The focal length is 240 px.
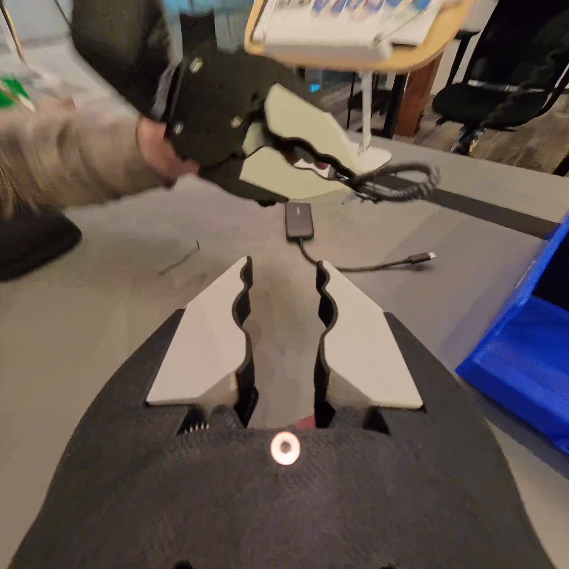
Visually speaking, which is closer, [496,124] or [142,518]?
[142,518]

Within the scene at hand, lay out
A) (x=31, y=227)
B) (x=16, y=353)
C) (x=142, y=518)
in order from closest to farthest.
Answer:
(x=142, y=518), (x=16, y=353), (x=31, y=227)

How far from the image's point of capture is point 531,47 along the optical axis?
1281 millimetres

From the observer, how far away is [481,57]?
1444 millimetres

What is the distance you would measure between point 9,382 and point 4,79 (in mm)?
2130

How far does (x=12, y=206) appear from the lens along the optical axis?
0.288 metres

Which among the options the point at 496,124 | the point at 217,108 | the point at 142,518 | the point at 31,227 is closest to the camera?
the point at 142,518

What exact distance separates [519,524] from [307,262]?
0.280 meters

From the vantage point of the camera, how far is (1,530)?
169 mm

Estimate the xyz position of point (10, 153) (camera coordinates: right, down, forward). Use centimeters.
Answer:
(-28.9, -13.7, 25.1)

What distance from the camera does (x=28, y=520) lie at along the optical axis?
172 millimetres

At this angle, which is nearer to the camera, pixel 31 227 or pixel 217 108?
pixel 217 108

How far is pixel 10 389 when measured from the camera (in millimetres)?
235

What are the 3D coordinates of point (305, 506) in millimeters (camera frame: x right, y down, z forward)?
(4, 39, 42)

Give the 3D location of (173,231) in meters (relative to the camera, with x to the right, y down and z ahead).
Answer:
(-0.176, -0.084, 0.379)

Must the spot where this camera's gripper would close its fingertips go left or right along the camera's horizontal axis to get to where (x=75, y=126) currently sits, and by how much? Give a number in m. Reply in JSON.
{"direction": "left", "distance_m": 0.214}

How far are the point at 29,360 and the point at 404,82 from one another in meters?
2.185

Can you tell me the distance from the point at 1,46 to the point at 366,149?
17.776 ft

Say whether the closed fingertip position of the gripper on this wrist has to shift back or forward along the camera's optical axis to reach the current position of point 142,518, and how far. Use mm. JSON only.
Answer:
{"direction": "back", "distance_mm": 112}

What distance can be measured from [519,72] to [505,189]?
1.736 meters

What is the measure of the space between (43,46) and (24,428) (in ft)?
18.274

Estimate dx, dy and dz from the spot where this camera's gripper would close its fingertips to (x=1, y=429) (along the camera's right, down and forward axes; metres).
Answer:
(-0.252, 0.144, 0.059)

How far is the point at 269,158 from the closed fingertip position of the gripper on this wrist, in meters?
0.082

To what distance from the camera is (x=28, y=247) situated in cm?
34.9

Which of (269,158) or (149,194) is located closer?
(269,158)

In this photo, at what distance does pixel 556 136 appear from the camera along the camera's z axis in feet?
7.074

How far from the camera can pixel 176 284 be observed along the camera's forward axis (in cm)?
30.6
